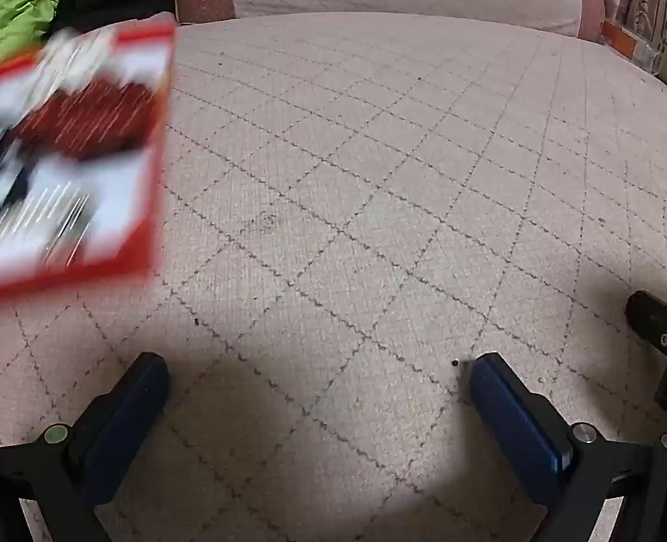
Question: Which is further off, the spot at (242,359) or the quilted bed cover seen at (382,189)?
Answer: The quilted bed cover seen at (382,189).

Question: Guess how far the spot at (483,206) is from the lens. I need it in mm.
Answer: ~161 mm.

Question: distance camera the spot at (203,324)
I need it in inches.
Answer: ~4.7 in.

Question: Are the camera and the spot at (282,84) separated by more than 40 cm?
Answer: Nope.

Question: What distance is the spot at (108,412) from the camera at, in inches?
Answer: ~2.8 in.

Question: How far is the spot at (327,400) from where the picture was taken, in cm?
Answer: ~10.5 cm.

